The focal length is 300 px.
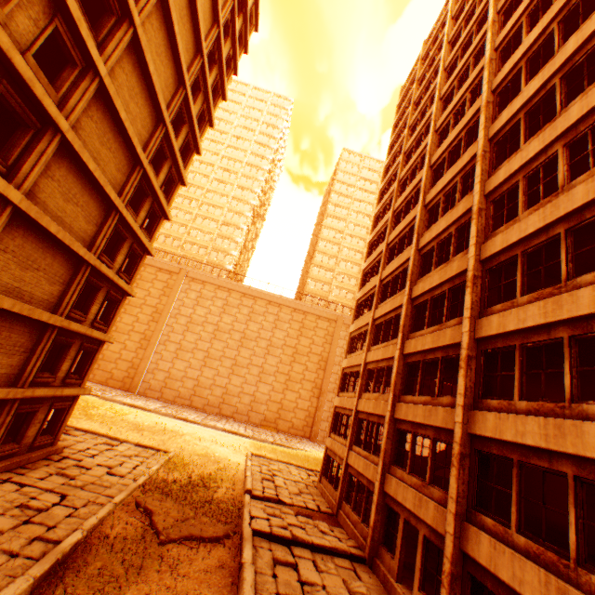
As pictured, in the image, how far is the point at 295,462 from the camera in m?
27.3

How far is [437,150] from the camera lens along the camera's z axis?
18.5m

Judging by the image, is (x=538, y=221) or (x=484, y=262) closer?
(x=538, y=221)

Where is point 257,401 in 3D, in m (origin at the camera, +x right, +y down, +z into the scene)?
(-5.50, 14.42, 41.38)

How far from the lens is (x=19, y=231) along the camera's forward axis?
10.3m

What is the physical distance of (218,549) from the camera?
10867 millimetres

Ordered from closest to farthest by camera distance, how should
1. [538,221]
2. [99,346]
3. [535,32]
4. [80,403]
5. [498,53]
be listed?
[538,221] → [535,32] → [498,53] → [99,346] → [80,403]

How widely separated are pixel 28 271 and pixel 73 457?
10807mm

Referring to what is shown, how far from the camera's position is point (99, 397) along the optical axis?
29984 mm

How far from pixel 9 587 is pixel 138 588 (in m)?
2.93

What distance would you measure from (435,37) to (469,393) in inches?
1276

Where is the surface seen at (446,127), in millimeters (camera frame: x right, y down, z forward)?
(9718, -11050, 19375)

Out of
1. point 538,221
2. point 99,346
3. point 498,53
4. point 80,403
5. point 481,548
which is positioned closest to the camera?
point 481,548

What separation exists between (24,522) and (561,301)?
17085 mm

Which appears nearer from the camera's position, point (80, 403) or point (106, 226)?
point (106, 226)

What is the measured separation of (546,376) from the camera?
12.8 m

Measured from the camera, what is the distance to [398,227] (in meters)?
21.0

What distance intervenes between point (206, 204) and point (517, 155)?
56.6 metres

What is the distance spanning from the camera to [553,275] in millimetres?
11117

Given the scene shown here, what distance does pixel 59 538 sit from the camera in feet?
30.0

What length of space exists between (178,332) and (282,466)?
25.5 m

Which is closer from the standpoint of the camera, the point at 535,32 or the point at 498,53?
the point at 535,32

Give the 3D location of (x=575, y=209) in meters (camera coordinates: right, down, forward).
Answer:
(7.29, -2.31, 7.81)
